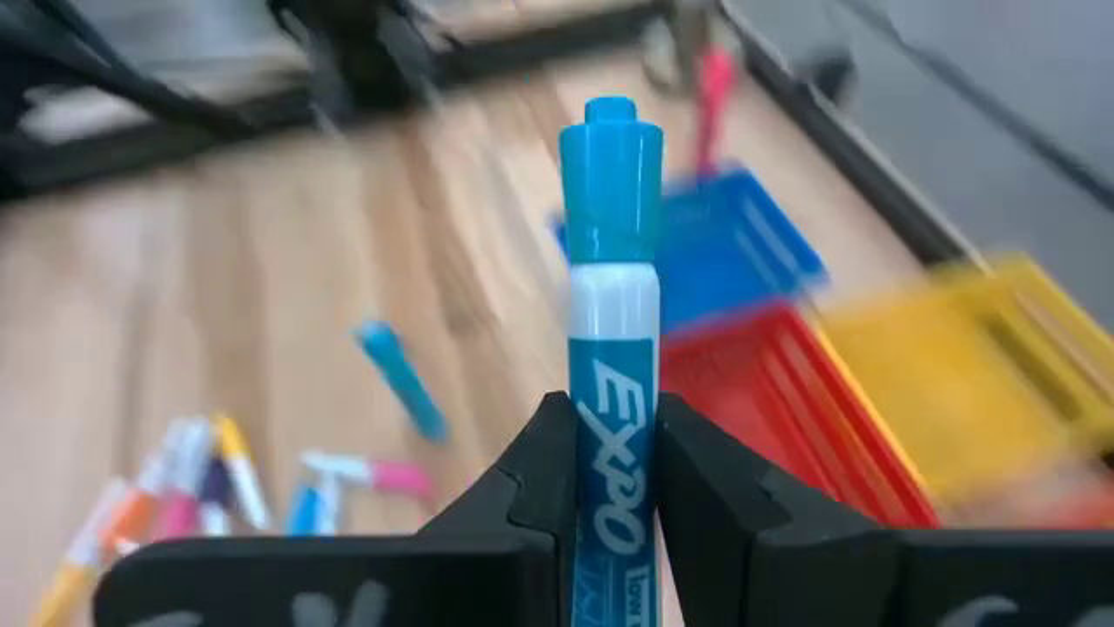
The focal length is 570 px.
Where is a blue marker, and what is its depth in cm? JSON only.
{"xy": [613, 145], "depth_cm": 9.0}
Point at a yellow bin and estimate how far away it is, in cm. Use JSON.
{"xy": [977, 357], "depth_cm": 37.5}
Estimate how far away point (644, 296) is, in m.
0.093
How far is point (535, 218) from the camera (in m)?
0.478
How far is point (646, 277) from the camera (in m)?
0.094
